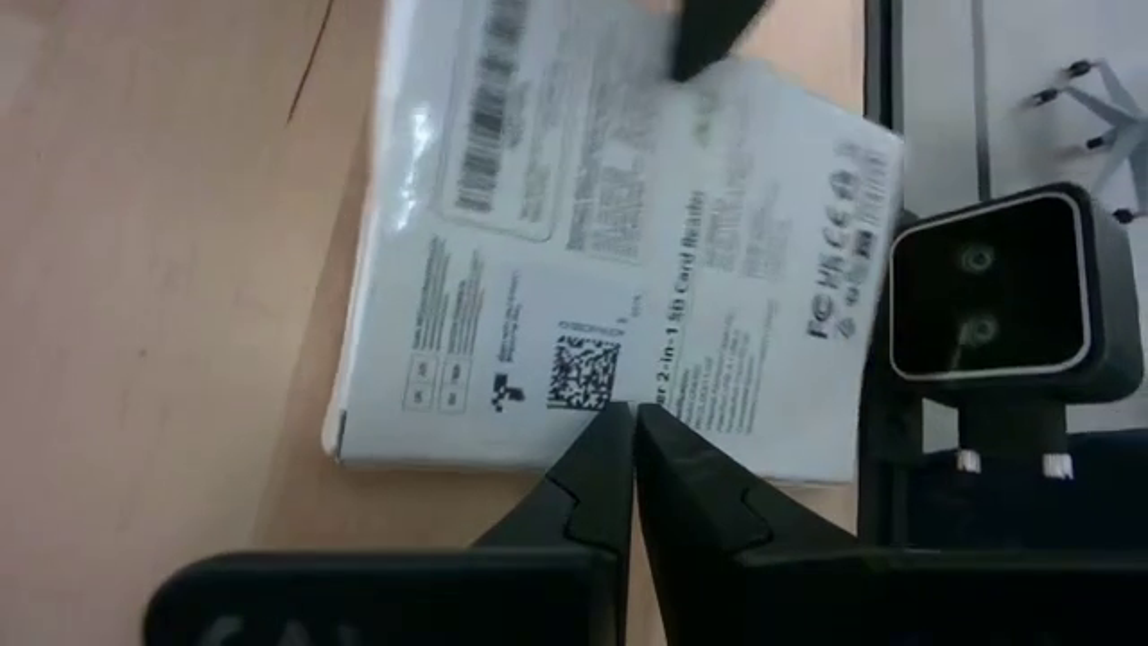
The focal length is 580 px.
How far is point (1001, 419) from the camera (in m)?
0.146
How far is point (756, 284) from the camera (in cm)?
11.3
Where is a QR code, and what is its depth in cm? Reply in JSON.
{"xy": [583, 368], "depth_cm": 9.8}
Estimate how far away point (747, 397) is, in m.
0.112
